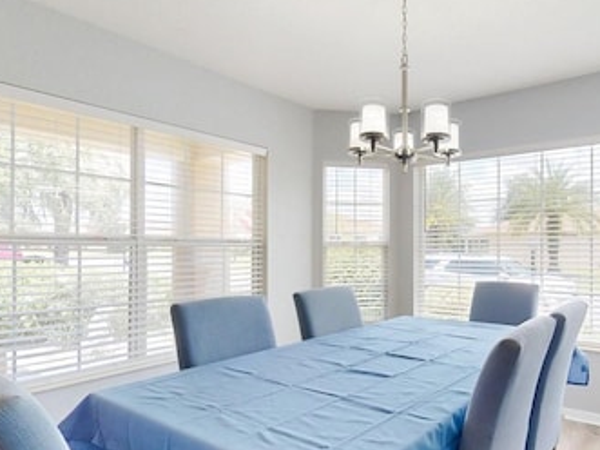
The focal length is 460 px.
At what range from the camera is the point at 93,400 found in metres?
1.71

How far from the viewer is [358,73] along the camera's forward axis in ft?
11.6

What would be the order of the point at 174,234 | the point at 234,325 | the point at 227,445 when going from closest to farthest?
the point at 227,445 → the point at 234,325 → the point at 174,234

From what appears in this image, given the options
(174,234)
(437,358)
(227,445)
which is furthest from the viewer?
(174,234)

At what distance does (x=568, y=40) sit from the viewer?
2664mm

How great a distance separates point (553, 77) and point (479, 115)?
699 mm

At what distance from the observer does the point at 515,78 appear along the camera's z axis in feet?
11.0

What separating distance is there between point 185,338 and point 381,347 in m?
0.90

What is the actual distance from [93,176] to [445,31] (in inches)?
90.7

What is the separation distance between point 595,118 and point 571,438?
2.31 m

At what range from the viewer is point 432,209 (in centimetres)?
420

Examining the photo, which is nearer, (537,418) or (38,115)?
(537,418)

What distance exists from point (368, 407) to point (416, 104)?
3343 millimetres

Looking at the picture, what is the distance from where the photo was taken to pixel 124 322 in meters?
3.23

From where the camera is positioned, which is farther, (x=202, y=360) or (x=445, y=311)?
(x=445, y=311)

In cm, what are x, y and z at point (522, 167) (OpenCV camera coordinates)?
(186, -47, 355)

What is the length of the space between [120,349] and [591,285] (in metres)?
3.34

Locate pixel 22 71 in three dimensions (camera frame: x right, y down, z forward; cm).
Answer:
(-141, -80, 286)

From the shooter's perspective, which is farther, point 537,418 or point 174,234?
point 174,234

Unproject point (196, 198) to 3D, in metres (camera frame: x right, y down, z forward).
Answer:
(-0.71, -0.18, 3.67)

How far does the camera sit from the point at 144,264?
3348 millimetres

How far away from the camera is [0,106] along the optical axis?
2837mm

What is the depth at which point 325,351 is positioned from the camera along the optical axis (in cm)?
220
